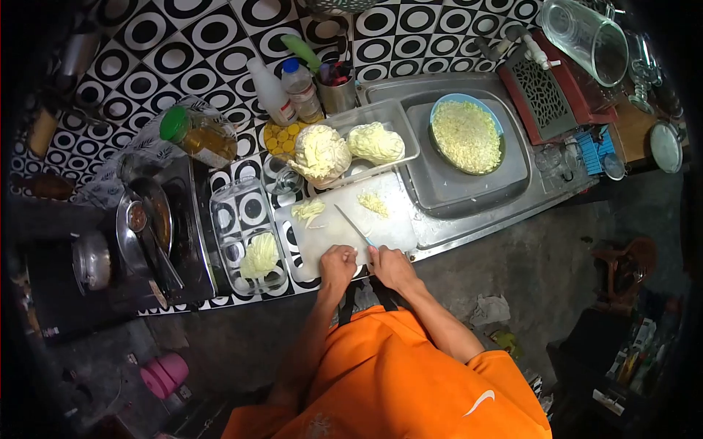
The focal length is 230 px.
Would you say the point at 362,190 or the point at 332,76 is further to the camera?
the point at 362,190

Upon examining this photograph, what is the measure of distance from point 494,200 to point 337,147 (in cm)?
53.5

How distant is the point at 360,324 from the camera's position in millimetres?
432

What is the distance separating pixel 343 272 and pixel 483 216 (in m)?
0.409

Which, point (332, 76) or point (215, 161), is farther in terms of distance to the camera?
point (215, 161)

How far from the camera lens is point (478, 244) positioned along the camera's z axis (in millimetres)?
1295

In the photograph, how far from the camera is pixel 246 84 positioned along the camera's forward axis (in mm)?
422

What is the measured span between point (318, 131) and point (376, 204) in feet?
0.839

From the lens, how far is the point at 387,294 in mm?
527

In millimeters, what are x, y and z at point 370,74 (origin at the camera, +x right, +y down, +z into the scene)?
(51, -403, 530)

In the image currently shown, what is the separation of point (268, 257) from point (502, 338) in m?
1.598

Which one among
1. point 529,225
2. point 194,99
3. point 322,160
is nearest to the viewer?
point 322,160

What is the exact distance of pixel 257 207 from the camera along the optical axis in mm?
564

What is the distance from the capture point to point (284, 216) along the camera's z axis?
567 millimetres

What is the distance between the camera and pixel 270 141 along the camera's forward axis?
0.566 meters

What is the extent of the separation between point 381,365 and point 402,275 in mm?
184

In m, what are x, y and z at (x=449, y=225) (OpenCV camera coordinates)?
(0.252, 0.014, 0.552)

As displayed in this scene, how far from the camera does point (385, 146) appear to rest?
420mm

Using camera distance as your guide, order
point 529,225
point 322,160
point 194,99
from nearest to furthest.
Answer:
1. point 322,160
2. point 194,99
3. point 529,225

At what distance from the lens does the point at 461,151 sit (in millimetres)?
425

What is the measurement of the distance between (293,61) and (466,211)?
0.594 metres

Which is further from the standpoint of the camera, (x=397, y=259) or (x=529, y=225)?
(x=529, y=225)

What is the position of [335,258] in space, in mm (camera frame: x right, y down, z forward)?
(-36, 79, 463)
